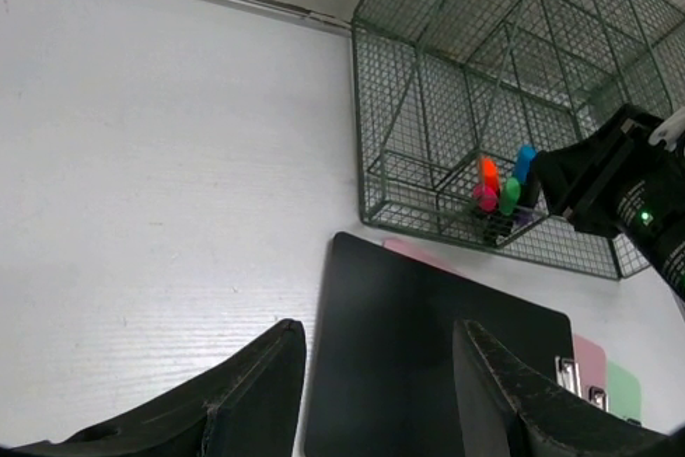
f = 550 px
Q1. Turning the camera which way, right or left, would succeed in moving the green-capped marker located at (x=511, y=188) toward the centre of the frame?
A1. right

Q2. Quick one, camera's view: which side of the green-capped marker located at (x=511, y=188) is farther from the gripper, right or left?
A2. right

